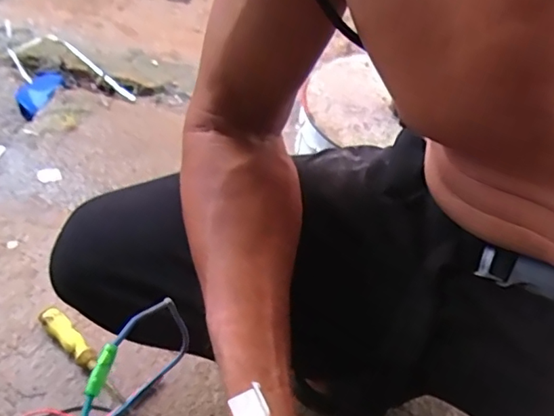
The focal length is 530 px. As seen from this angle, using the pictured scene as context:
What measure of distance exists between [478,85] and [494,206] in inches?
4.40

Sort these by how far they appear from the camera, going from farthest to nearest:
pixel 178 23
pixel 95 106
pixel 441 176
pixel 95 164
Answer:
pixel 178 23
pixel 95 106
pixel 95 164
pixel 441 176

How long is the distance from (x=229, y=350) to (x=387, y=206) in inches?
7.79

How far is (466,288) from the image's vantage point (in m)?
0.402

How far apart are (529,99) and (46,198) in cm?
112.4

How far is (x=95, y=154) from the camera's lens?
130.7cm

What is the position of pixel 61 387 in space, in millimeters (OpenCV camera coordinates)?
(-272, 227, 646)

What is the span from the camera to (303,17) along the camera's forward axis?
34.6 cm

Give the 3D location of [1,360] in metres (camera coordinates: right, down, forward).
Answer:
(-0.363, 0.200, 0.673)

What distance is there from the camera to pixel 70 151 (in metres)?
1.327

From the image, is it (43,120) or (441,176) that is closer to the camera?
(441,176)

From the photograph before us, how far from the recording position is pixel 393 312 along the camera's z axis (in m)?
0.426

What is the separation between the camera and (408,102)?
33.0 centimetres

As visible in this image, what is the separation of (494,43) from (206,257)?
23.2 centimetres

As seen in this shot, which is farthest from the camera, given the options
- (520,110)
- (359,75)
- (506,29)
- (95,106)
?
(95,106)

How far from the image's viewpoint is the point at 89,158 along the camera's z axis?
130.4 cm

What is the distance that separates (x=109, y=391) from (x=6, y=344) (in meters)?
0.172

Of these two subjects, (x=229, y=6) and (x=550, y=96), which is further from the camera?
(x=229, y=6)

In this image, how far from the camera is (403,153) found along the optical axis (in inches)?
19.76

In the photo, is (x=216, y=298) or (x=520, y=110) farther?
(x=216, y=298)

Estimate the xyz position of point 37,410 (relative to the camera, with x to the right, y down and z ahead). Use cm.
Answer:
(-29.4, 24.9, 62.4)

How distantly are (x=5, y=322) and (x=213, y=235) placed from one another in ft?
1.577

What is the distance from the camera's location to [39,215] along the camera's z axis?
94.3 centimetres
